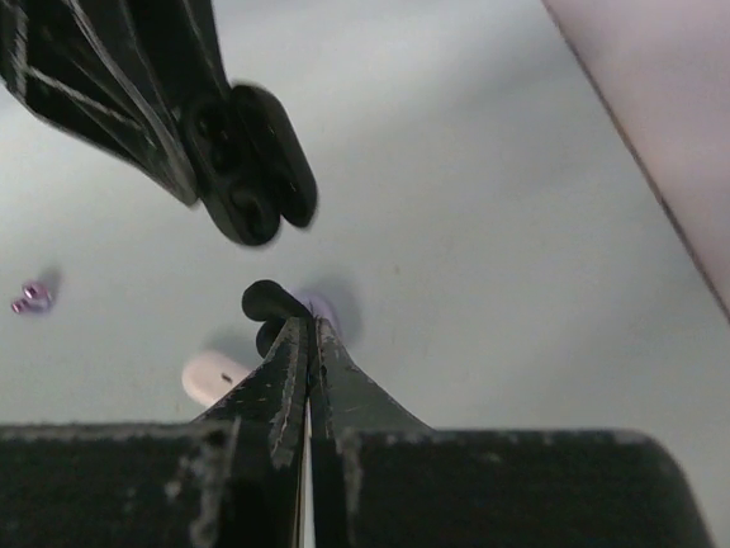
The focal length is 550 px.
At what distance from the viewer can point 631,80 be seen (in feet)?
1.644

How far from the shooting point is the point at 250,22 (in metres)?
0.492

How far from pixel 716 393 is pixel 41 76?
549mm

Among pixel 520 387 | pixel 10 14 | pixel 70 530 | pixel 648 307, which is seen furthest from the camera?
pixel 648 307

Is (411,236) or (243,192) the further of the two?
(411,236)

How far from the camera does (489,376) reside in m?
0.467

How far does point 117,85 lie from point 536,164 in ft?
1.321

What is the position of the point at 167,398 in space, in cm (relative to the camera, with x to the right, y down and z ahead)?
(-15.8, 10.0, 42.2)

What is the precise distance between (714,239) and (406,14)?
0.338 meters

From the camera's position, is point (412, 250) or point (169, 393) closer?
point (169, 393)

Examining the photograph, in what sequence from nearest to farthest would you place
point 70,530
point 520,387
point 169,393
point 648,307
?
1. point 70,530
2. point 169,393
3. point 520,387
4. point 648,307

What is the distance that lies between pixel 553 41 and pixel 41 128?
48.0cm

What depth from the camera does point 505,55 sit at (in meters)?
0.527

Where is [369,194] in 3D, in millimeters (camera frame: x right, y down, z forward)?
(3, -69, 480)

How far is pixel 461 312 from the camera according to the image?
0.474 metres

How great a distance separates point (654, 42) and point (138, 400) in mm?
509

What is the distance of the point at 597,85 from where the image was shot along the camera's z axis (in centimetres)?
53.7

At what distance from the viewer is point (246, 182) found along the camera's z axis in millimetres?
217

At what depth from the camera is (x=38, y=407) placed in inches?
15.97

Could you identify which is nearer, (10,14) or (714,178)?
(10,14)

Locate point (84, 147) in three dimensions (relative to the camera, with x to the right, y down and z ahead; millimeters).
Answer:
(-243, -109, 447)

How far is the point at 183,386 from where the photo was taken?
0.426 metres

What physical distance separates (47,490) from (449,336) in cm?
44.7
